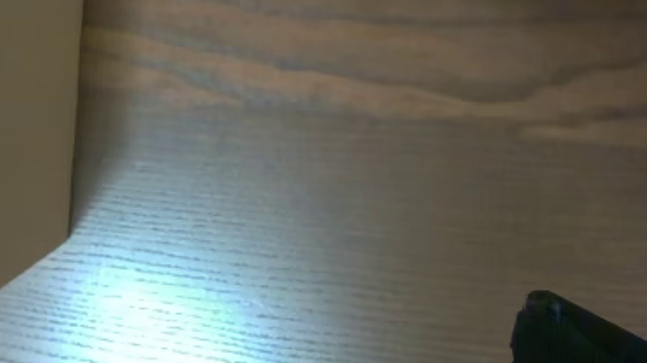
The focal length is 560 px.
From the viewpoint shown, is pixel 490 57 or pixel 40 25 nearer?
pixel 40 25

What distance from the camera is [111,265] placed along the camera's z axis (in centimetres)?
29.1

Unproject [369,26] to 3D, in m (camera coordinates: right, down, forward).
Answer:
(0.022, -0.077, 0.279)

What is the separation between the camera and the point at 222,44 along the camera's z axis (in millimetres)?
276

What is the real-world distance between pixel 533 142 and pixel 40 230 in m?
0.24

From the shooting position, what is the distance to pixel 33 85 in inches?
8.77

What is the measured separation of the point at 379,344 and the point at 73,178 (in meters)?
0.18

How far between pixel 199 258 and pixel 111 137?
79 millimetres

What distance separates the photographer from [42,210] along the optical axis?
0.812ft

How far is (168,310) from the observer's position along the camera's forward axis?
0.30 meters

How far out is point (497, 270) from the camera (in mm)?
304

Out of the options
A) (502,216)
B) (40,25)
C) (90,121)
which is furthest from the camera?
(502,216)

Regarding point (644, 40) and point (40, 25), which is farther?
point (644, 40)

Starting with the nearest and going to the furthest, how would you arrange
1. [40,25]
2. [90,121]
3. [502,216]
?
1. [40,25]
2. [90,121]
3. [502,216]

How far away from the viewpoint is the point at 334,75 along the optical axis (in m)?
0.28

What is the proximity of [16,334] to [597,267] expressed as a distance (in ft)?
1.00

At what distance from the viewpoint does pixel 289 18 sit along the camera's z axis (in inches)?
10.85

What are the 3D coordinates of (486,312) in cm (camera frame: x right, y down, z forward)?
(8.1, 6.5, 30.7)

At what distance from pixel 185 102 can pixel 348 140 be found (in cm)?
8.5

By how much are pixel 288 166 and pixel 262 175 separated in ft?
0.05

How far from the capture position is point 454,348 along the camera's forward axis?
31.0 cm

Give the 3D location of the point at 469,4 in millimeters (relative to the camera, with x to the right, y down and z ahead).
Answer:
(70, -87, 280)
